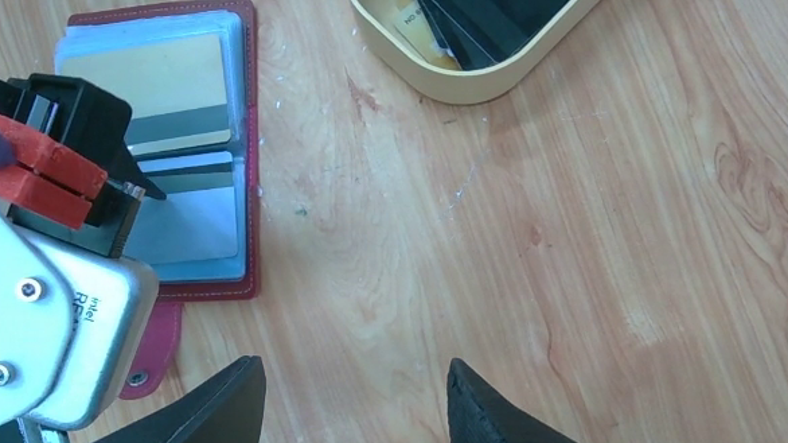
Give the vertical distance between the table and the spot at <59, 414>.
16.6 centimetres.
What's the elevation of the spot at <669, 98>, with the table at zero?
0.0 centimetres.
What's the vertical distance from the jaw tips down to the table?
13.9 centimetres.
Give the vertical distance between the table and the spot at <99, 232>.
16.5 centimetres.
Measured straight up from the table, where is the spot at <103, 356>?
16.6 centimetres.
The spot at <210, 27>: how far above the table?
1.7 centimetres.
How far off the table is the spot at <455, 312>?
0.0 centimetres.
